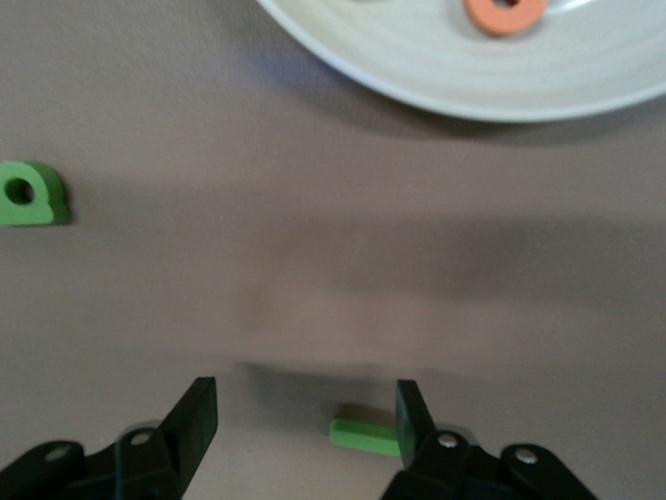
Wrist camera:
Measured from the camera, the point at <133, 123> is 146mm away.
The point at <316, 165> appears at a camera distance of 144mm.
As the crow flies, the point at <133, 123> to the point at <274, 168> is 54mm.
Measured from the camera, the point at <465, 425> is 168mm away.
